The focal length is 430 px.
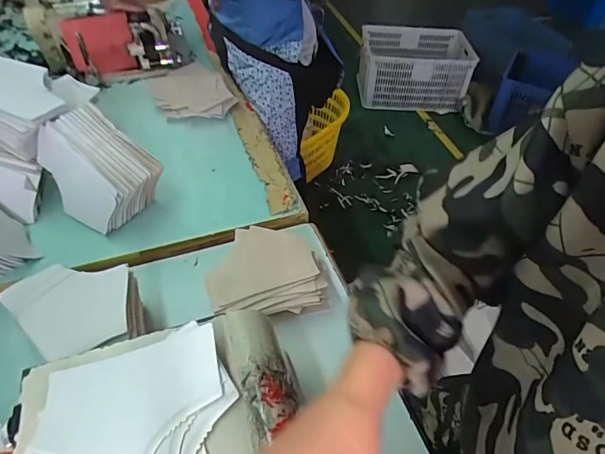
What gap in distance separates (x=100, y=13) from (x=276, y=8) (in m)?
0.384

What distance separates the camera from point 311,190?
6.232ft

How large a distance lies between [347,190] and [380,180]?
194mm

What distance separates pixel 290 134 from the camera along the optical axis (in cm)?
100.7

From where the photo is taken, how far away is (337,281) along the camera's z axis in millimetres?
628

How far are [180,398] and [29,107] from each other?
51.9 centimetres

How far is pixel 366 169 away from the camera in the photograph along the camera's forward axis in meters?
2.112

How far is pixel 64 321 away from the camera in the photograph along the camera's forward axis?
50.3 centimetres

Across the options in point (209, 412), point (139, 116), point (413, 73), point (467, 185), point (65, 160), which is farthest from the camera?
point (413, 73)

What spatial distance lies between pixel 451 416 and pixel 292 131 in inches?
28.14

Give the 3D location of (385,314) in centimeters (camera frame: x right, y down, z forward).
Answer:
(5.5, 5.8, 28.0)

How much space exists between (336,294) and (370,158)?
65.19 inches

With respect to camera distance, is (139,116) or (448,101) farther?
(448,101)

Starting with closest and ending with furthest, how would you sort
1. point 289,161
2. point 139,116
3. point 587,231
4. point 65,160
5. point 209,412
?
point 587,231
point 209,412
point 65,160
point 139,116
point 289,161

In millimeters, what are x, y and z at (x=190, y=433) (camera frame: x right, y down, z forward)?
(-88, 164, 350)

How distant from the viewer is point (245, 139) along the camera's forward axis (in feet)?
2.858

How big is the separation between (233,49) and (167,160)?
11.81 inches

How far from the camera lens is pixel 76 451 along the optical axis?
0.338 meters

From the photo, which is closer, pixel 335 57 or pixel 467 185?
pixel 467 185

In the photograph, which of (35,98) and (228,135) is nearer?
(35,98)

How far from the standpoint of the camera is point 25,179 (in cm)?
67.8

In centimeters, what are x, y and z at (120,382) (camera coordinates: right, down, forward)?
(-15.3, 13.1, 37.7)

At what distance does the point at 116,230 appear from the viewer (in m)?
0.689
